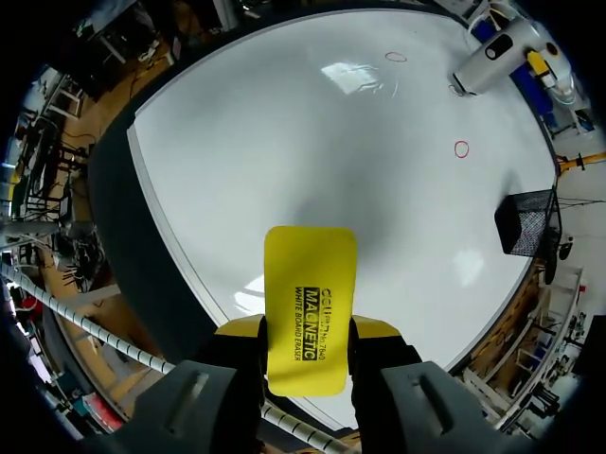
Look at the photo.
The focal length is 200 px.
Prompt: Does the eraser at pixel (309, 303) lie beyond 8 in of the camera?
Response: no

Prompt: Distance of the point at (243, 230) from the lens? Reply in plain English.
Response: Relative to the camera, the point at (243, 230) sits at a depth of 7.1 in.

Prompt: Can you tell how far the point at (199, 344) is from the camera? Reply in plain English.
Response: By my estimate, the point at (199, 344) is 7.1 in from the camera.

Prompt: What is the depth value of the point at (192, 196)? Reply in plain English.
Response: The camera sees the point at (192, 196) at a depth of 7.0 in.

